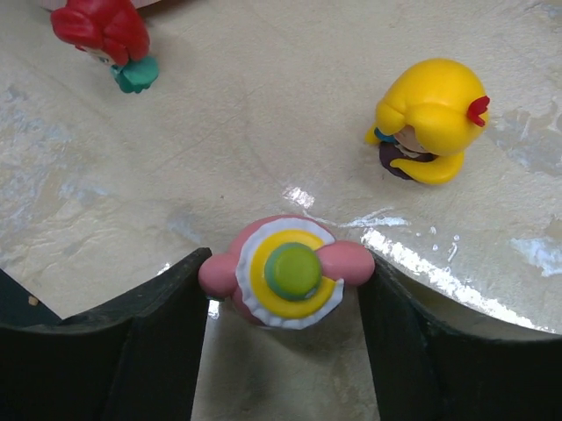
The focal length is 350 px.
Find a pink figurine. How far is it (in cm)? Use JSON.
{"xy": [284, 272], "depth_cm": 10.0}
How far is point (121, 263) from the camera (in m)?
0.17
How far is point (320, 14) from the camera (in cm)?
18.4
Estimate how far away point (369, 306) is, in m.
0.12
